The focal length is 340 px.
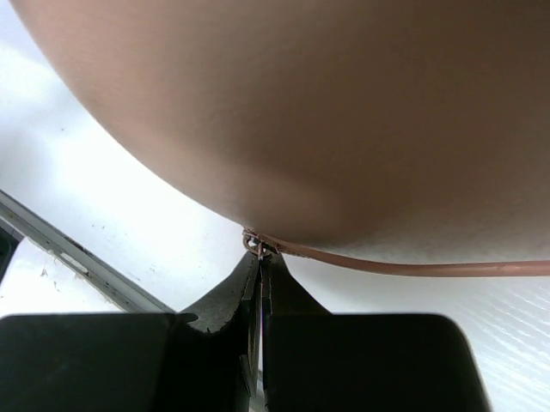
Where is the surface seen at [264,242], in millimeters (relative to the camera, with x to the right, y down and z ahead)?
(-5, 14, 141)

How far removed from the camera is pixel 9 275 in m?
0.348

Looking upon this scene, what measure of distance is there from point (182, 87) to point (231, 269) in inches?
7.83

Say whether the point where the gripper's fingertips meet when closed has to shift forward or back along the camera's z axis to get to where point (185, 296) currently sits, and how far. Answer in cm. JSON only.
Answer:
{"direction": "forward", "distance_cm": 12.3}

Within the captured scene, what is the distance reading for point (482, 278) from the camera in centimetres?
20.2

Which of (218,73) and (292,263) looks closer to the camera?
(218,73)

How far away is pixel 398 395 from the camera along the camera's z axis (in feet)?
0.095

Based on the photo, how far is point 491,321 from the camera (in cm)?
19.7

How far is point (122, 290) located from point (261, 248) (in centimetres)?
21.4

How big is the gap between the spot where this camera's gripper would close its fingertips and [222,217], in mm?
127

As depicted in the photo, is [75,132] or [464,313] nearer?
[464,313]

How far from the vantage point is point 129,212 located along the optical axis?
0.997 feet

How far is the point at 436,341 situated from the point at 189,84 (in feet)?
0.229

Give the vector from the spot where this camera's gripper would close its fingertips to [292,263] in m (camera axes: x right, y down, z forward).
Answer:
(0.017, 0.021, 0.096)

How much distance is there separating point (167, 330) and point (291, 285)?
0.067m

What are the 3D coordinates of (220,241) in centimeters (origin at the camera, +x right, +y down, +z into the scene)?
(-4.4, 2.6, 26.7)

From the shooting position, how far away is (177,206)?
11.26 inches

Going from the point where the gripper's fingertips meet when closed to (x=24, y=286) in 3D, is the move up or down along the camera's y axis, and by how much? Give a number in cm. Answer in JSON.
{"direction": "down", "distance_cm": 5.9}

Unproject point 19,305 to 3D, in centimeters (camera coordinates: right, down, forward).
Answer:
(-25.8, 9.7, 33.7)

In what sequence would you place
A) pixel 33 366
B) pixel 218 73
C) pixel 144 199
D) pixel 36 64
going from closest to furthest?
pixel 33 366
pixel 218 73
pixel 144 199
pixel 36 64

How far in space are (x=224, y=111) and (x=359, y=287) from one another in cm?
17.8

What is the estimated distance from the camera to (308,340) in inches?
1.25

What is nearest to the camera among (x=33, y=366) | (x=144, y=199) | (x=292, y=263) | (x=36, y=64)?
(x=33, y=366)

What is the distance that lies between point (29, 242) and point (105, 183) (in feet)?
0.367

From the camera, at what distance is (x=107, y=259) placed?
1.005 feet

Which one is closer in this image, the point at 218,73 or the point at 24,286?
the point at 218,73

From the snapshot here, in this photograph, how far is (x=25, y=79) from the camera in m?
0.381
